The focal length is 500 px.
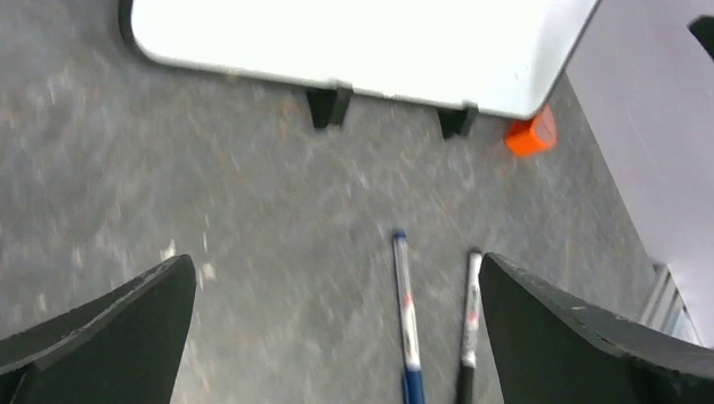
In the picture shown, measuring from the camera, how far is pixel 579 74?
27.52 inches

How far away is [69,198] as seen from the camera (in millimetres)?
244

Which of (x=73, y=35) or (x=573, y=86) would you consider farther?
(x=573, y=86)

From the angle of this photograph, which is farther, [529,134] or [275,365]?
[529,134]

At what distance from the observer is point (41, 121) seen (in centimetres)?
24.5

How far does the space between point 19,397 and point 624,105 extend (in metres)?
0.758

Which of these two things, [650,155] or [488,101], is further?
[650,155]

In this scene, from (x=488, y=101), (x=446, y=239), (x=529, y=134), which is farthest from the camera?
(x=529, y=134)

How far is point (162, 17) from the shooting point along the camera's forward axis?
259 mm

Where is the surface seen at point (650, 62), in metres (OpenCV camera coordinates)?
(0.378, -0.180, 0.644)

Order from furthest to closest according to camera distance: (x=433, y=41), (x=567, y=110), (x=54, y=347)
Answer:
(x=567, y=110)
(x=433, y=41)
(x=54, y=347)

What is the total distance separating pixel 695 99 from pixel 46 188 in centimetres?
71.2

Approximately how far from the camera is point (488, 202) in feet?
1.586

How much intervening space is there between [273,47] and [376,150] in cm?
12.7

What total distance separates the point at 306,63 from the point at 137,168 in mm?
126

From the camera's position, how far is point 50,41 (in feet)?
0.843

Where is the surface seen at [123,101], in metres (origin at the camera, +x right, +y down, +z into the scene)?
(-0.132, -0.057, 0.275)

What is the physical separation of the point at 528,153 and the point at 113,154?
414 millimetres

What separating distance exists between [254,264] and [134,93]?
0.122 m

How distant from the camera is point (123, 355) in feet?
0.326

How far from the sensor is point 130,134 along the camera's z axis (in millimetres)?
273

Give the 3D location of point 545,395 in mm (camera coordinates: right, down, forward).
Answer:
(39, 40, 102)

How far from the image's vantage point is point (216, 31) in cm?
27.9
